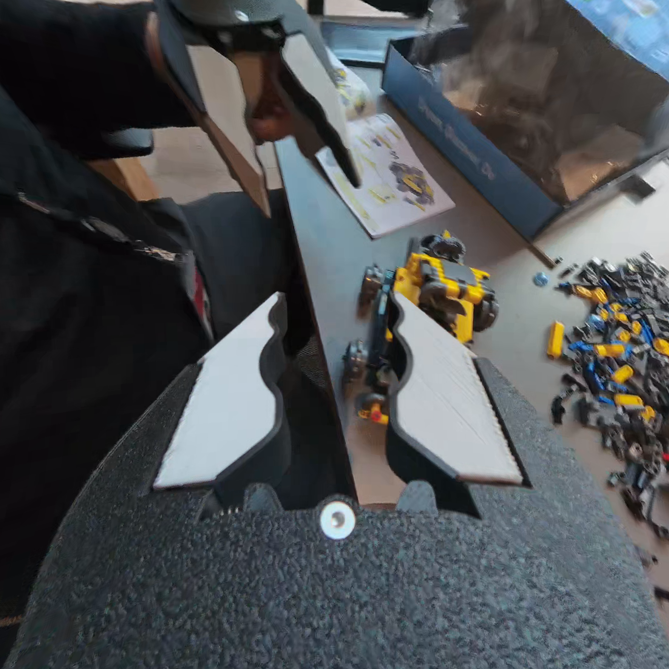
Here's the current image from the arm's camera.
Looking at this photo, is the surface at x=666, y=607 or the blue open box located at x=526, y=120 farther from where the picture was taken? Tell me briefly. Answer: My answer is the blue open box located at x=526, y=120.
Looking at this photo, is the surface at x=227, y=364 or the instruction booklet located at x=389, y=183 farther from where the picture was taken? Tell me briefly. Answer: My answer is the instruction booklet located at x=389, y=183.
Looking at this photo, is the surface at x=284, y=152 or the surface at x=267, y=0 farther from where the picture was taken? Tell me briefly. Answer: My answer is the surface at x=284, y=152.
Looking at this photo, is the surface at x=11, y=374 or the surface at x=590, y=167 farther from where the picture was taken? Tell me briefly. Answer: My answer is the surface at x=590, y=167.
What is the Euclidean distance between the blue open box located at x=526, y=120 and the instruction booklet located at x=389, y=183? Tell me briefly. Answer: I get 0.172 m.
